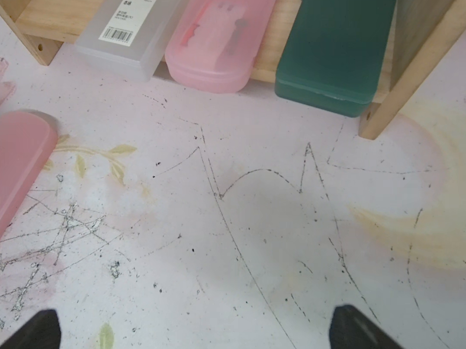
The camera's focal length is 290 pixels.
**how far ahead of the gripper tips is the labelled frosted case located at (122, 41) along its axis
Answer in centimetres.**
19.9

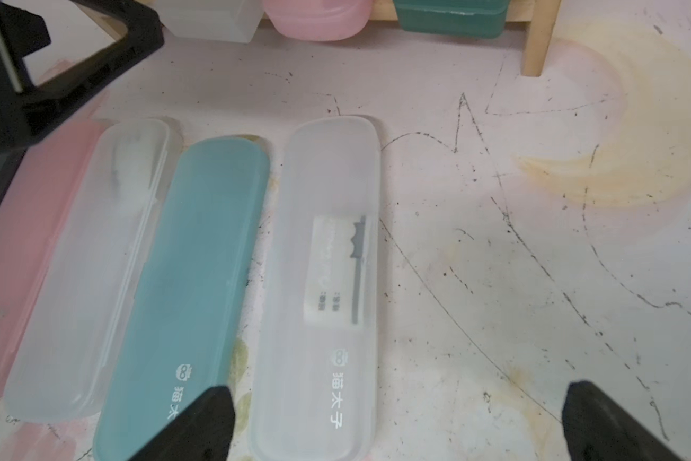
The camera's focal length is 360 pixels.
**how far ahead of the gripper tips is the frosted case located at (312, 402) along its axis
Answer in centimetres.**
7.6

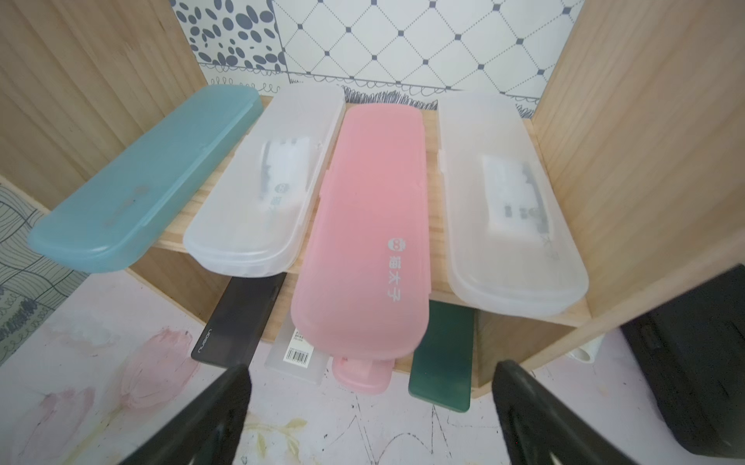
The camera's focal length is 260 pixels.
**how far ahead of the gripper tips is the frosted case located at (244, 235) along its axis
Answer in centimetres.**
8.6

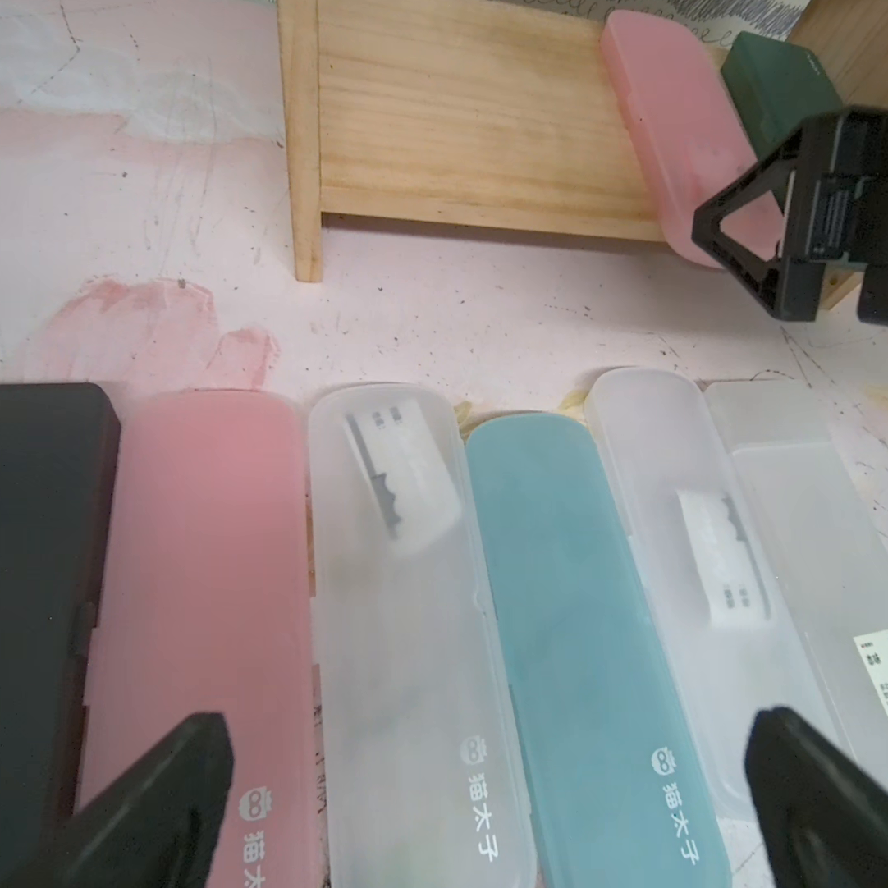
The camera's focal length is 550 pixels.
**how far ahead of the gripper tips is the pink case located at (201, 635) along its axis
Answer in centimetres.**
9.4

